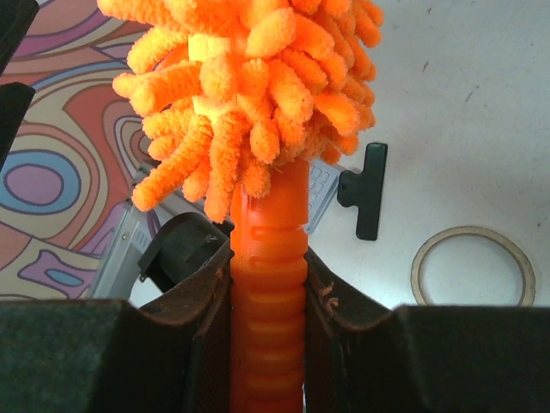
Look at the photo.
1. Distance from point x=104, y=28 to point x=346, y=206? Answer in mm. Leave out the unit.
411
2. Find the depth of point x=397, y=224. Answer in mm. Leave out the unit.
334
3. Which is at less depth: point x=104, y=28 or point x=35, y=392?
point x=35, y=392
4. Range to point x=143, y=241? Answer in mm. Leave out the unit.
542
5. What distance is point x=493, y=110 from the camera at? Answer in mm. Leave out the unit.
305
6. Determine whether point x=346, y=206 or point x=84, y=51 is closer to the camera.
point x=346, y=206
